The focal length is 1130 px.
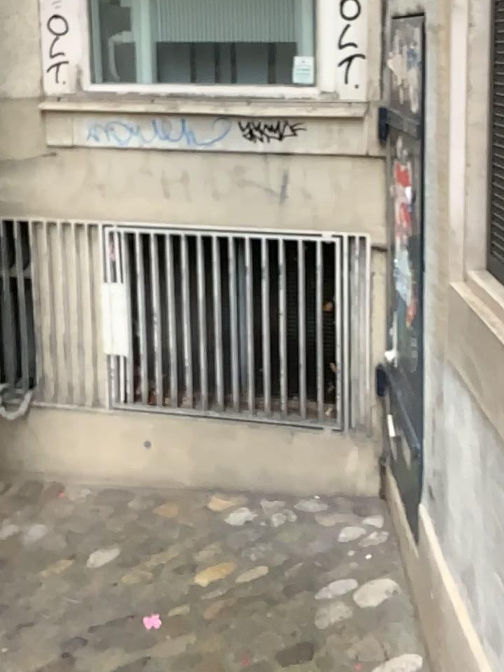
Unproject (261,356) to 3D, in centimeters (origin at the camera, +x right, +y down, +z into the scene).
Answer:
(3, 6, 342)

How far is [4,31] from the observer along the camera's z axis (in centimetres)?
343

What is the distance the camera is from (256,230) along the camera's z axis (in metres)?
3.30

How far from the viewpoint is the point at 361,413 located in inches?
133

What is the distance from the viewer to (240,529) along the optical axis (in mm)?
3281

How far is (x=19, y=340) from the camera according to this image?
3711 mm

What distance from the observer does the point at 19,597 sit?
3045 mm

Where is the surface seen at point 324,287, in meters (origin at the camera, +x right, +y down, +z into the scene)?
(0.21, -0.14, 3.28)

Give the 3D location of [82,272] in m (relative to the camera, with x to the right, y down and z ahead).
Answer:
(-0.53, -0.20, 3.55)

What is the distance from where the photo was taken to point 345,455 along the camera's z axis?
11.4 feet

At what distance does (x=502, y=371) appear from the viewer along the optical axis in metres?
1.76

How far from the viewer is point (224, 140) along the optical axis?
3270 mm
